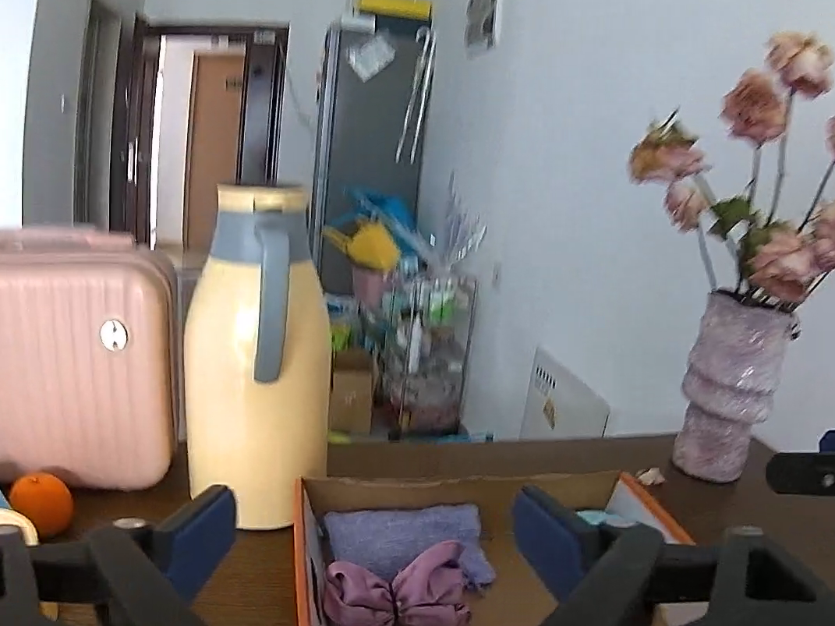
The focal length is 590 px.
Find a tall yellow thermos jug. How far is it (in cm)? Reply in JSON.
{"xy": [256, 327], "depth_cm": 46.9}
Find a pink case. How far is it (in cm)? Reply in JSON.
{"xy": [36, 341], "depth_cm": 47.4}
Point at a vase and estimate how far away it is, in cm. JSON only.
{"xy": [741, 341], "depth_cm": 62.0}
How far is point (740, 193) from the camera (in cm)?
88.2
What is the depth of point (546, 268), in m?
1.68
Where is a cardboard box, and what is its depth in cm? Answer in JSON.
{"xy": [517, 601], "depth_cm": 46.3}
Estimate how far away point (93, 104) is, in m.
3.33
